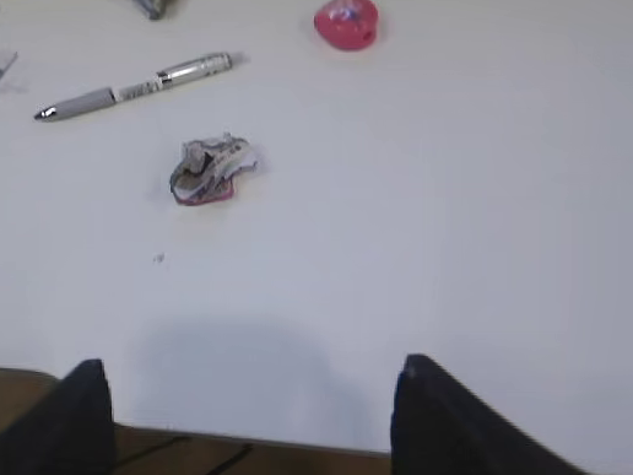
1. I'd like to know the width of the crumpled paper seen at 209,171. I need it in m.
Approx. 0.038 metres
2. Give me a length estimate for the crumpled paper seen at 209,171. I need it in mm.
Approx. 54 millimetres
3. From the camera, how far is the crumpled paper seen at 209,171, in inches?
Approx. 13.9 inches
